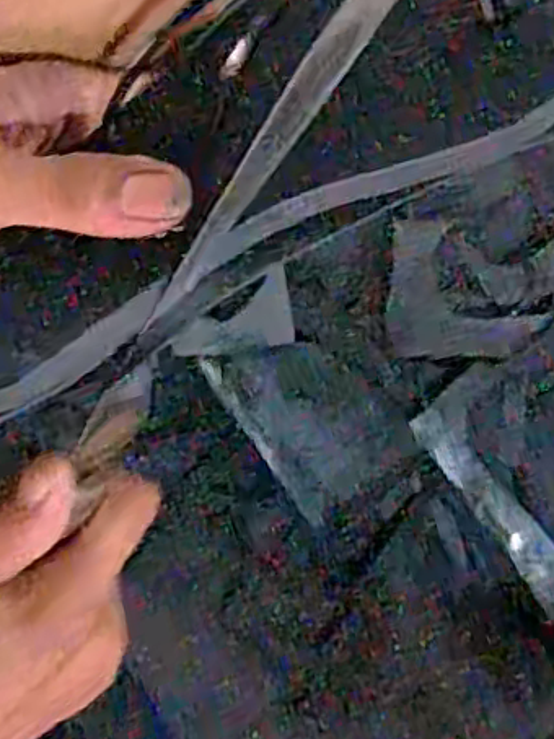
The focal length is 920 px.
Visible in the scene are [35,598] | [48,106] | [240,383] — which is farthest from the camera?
[240,383]

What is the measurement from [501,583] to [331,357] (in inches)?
7.19

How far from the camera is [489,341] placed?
2.066 ft

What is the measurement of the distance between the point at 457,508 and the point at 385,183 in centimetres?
22.4

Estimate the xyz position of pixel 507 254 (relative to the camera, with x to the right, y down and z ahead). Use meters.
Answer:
(0.161, -0.081, 0.632)

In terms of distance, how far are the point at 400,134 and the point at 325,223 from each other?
80mm

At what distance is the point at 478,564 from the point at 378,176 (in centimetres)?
26.5

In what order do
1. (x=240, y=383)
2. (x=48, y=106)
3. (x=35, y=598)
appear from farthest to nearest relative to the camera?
(x=240, y=383)
(x=35, y=598)
(x=48, y=106)

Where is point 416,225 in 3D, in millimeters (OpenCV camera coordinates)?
(96, -100, 624)

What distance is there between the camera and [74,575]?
12.82 inches

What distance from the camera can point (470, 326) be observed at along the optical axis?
631mm

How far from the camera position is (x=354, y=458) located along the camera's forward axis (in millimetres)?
617

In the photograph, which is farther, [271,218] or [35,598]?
[271,218]

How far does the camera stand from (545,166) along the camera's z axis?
63.1cm

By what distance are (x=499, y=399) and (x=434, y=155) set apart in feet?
0.569

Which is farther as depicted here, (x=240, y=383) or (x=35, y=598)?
(x=240, y=383)

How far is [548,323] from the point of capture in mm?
630

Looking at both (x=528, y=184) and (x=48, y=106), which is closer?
(x=48, y=106)

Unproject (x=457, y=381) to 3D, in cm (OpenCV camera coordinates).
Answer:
(12.4, 0.8, 62.9)

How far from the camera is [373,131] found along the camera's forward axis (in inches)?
24.11

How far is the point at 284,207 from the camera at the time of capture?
0.610m

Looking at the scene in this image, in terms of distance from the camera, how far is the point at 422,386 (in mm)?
628
